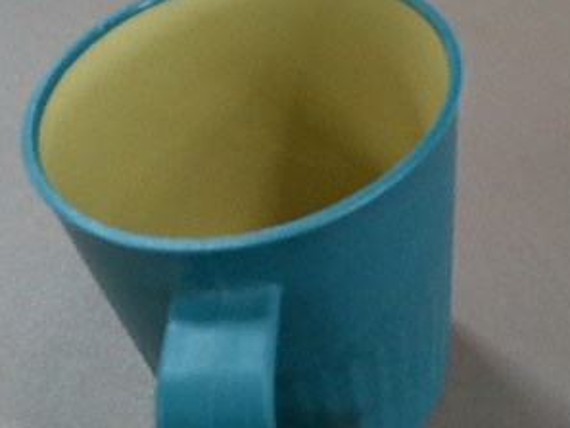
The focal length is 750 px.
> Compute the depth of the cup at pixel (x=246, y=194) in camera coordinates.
Roughly 196 mm
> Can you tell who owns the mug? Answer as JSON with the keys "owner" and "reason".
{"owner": null, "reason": "I can't tell who owns the mug from the photo."}
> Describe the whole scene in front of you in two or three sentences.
I'm looking down at a single blue mug with a yellowish inside, standing on a plain greyish surface. Its handle points towards the bottom of the view, and parts of the mug are cut off at the top and bottom edges. The picture is slightly blurry, and nothing else is visible on the surface.
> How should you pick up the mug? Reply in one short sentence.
Grip it gently by its handle or pinch one side of its rim, keeping it upright.
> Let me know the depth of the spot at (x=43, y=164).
Roughly 133 mm
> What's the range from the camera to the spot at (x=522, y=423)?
Roughly 184 mm
